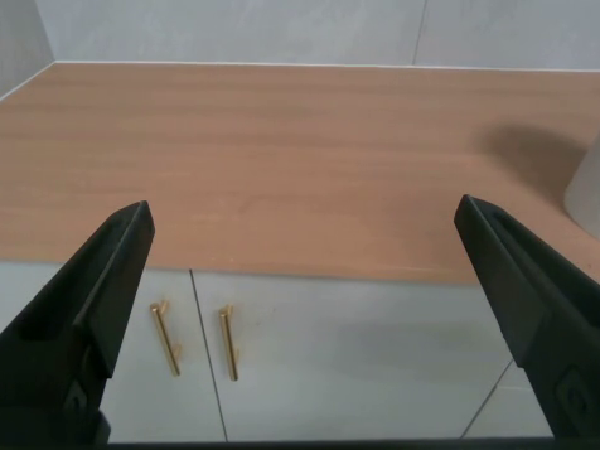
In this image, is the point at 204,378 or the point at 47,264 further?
the point at 204,378

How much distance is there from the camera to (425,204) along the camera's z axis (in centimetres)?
50.6

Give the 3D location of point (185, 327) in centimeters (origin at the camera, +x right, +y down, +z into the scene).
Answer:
(-14.8, 13.3, 52.5)

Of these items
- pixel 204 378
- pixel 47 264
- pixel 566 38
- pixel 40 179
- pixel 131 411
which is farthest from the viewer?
pixel 566 38

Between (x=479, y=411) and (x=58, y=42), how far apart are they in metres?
1.097

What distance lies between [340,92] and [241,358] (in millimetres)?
516

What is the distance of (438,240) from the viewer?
1.493ft

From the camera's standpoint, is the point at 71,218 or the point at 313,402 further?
the point at 313,402

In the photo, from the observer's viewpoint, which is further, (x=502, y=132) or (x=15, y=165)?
(x=502, y=132)

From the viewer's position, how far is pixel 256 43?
87.6cm

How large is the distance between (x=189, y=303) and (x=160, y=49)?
0.644 metres

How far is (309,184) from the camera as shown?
1.746 ft

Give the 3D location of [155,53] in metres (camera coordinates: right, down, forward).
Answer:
(-0.318, -0.378, 0.891)

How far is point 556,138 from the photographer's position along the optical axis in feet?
2.179

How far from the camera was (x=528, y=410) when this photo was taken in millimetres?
654

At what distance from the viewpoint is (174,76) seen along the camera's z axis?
33.05 inches

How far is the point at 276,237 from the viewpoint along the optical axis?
0.446 m

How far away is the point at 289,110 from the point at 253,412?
53.1 centimetres

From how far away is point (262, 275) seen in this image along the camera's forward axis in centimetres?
44.5

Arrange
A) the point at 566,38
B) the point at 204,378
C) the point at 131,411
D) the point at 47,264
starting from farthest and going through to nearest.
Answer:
the point at 566,38 → the point at 131,411 → the point at 204,378 → the point at 47,264

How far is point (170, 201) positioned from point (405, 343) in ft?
1.133

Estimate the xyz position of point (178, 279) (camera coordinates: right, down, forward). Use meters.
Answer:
(-0.137, 0.061, 0.455)

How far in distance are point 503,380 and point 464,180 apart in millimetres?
288
